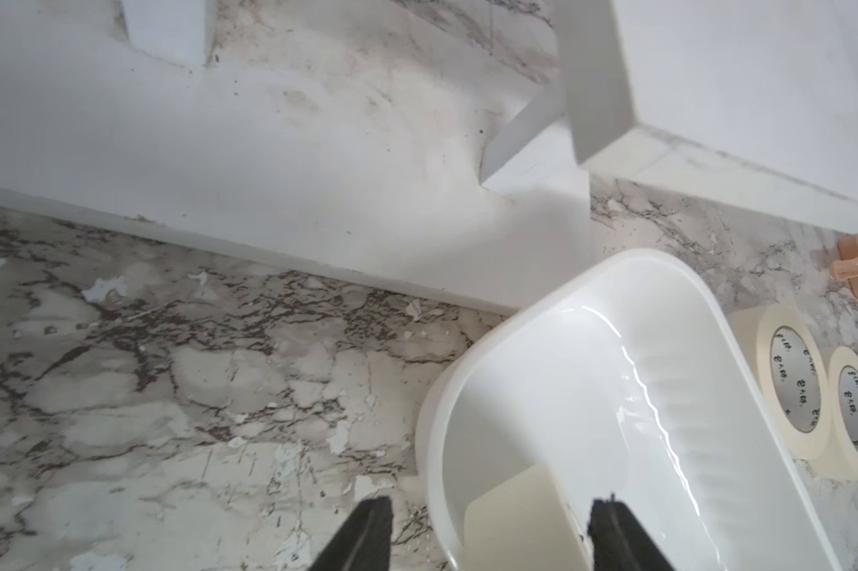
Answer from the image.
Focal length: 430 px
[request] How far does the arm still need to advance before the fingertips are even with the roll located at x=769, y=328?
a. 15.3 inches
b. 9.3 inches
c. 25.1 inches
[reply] b
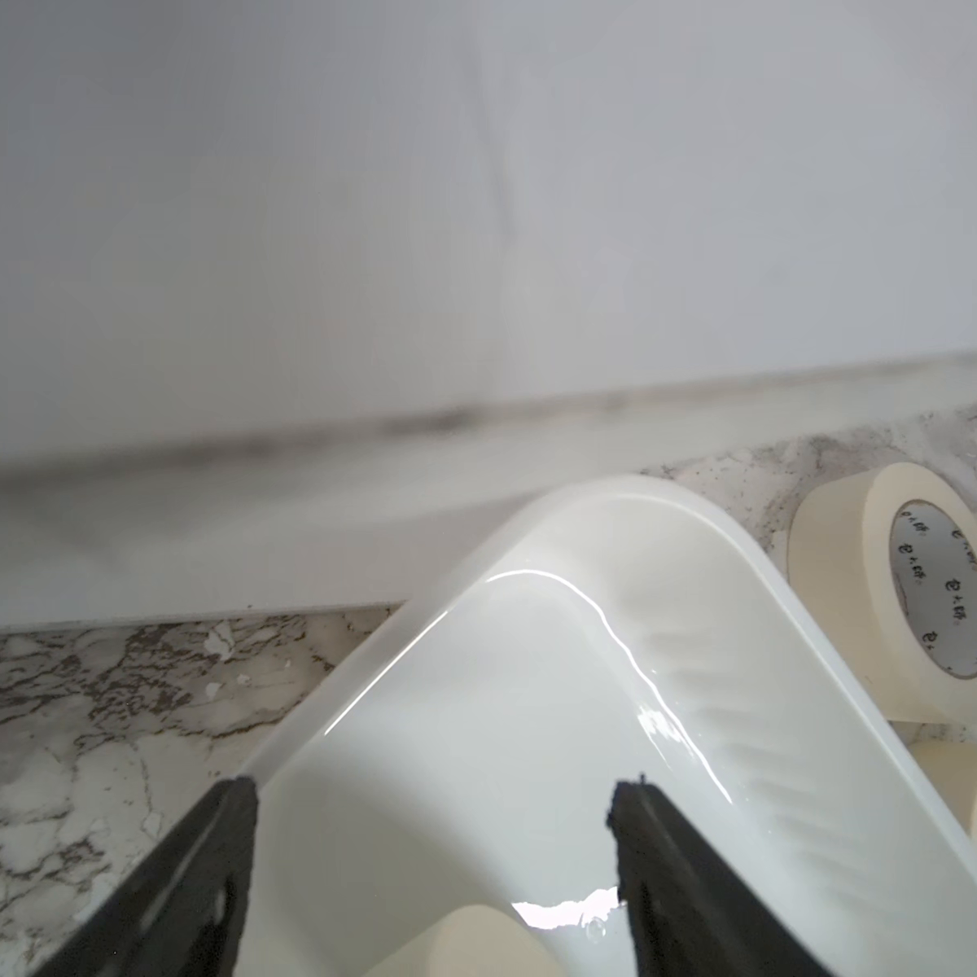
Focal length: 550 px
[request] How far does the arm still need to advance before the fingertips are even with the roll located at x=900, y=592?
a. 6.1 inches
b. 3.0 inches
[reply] a
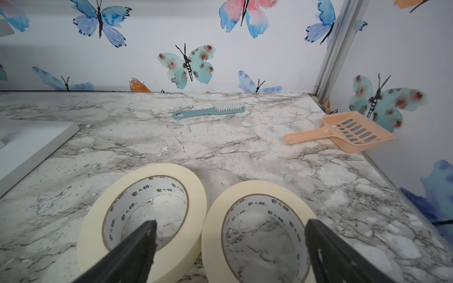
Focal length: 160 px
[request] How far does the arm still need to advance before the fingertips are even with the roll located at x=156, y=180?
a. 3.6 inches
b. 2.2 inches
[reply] a
